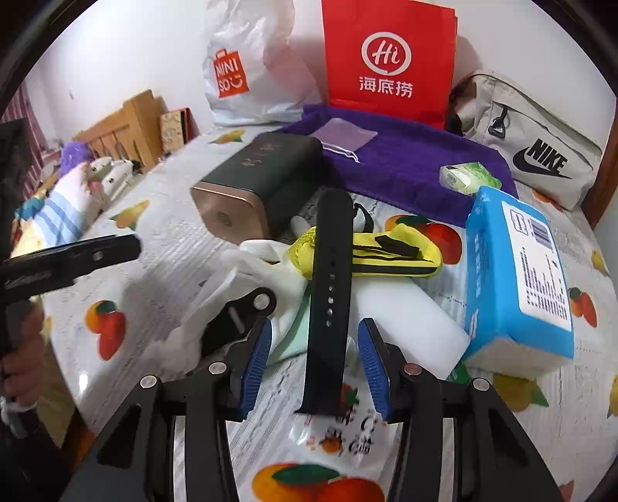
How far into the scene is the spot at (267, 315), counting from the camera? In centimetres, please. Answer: 15.2cm
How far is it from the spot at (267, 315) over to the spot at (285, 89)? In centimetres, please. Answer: 40.1cm
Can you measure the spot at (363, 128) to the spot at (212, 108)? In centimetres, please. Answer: 34.5cm
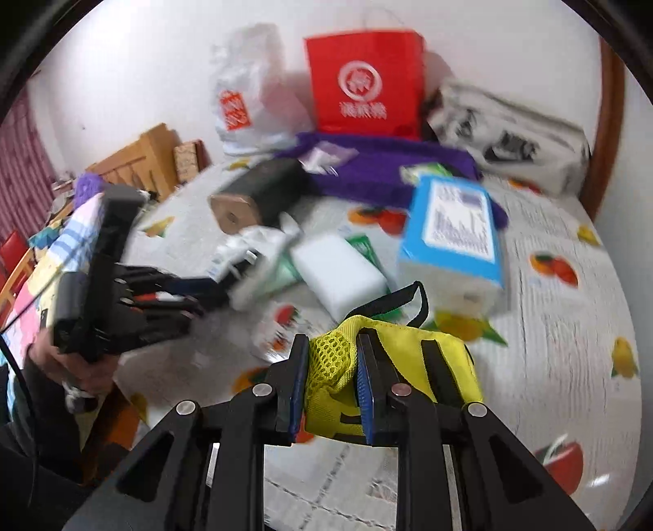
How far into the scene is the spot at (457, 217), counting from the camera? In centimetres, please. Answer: 21.2cm
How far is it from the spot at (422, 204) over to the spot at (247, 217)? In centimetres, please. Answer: 20.1cm
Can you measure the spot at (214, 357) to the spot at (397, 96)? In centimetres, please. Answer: 51.8cm
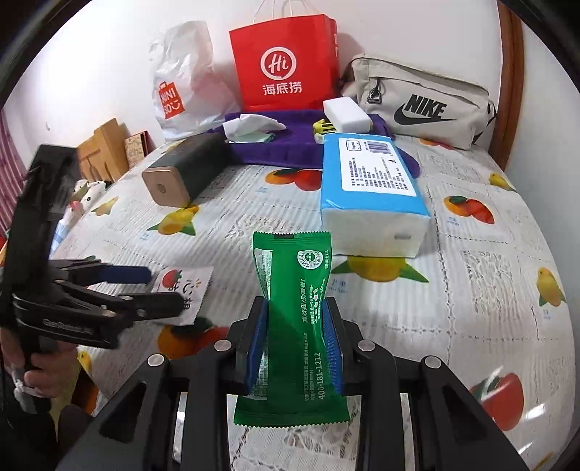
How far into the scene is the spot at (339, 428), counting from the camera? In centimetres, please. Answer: 10.3cm
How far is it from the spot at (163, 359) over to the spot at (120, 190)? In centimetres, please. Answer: 48.2cm
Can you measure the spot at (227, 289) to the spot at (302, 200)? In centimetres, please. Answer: 13.7cm
